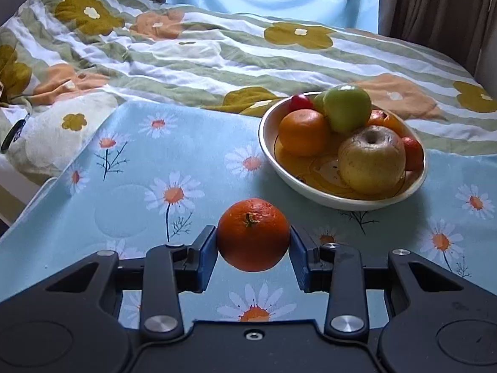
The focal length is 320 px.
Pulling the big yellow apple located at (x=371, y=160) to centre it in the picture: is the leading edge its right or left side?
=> left
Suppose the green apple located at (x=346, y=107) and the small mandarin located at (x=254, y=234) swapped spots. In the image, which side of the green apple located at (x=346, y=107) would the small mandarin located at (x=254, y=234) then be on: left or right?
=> right
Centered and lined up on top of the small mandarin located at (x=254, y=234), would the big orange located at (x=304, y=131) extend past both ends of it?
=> yes
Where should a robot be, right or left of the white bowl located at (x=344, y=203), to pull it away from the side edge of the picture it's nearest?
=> left
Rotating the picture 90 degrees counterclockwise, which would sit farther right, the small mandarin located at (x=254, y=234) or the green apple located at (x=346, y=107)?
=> the small mandarin
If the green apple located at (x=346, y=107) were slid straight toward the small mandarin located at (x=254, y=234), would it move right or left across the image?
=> left
